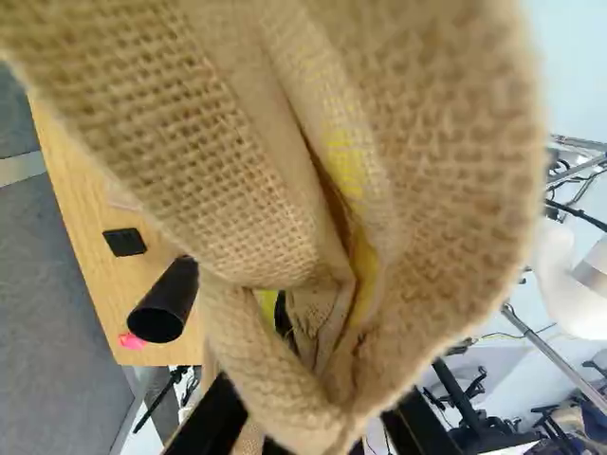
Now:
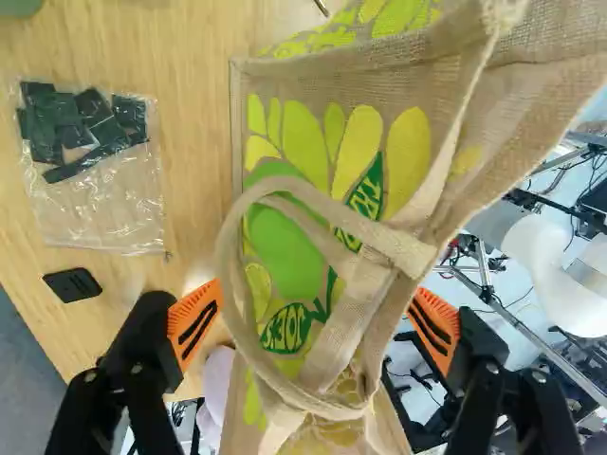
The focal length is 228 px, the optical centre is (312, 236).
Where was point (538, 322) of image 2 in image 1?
[571, 354]
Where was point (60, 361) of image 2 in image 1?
[101, 307]
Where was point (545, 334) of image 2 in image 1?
[580, 368]
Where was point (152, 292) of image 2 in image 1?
[184, 257]
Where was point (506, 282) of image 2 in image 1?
[536, 305]
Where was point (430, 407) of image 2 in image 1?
hidden
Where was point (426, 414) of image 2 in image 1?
hidden
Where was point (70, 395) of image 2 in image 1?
on the gripper
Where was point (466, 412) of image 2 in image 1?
on the gripper
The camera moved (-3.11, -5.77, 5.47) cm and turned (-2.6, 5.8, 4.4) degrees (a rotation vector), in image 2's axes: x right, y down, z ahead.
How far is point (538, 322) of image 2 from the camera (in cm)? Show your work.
Match in image 1: (571, 354)
Lens distortion: too large to triangulate
Depth: about 282.7 cm
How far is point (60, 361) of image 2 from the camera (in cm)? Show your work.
Match in image 1: (101, 307)
Lens distortion: too large to triangulate
Depth: about 44.3 cm
